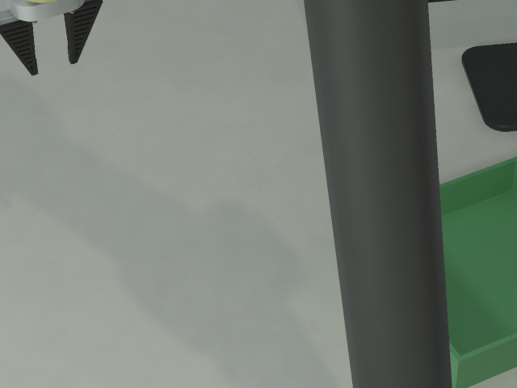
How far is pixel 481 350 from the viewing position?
1.253m

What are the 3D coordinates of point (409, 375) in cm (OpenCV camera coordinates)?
(10.7, 12.9, 90.4)

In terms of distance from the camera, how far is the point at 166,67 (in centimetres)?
169.0

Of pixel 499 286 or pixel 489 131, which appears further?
pixel 489 131

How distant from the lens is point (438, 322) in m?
0.890

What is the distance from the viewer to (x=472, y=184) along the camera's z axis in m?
1.450

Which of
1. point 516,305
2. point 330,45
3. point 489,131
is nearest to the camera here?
point 330,45

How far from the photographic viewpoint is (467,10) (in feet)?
5.782

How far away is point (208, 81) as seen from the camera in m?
1.665

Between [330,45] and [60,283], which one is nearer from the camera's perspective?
[330,45]

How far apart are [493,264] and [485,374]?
0.531 ft

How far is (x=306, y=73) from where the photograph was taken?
1.671 m

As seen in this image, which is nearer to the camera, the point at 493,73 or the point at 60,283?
the point at 60,283

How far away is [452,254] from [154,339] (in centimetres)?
34.4

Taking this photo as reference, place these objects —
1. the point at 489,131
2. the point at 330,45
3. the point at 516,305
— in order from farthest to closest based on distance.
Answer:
the point at 489,131 > the point at 516,305 > the point at 330,45

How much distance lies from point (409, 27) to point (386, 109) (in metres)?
0.054

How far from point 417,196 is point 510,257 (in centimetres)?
62.1

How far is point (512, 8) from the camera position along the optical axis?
1.763 meters

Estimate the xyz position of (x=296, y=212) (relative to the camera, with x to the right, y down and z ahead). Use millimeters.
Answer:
(43, 22, 1476)

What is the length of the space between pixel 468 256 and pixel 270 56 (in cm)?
44.1

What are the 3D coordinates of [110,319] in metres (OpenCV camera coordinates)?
(-0.159, 0.134, 1.364)

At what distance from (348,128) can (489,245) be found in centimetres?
67.7

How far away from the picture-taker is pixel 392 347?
887 mm
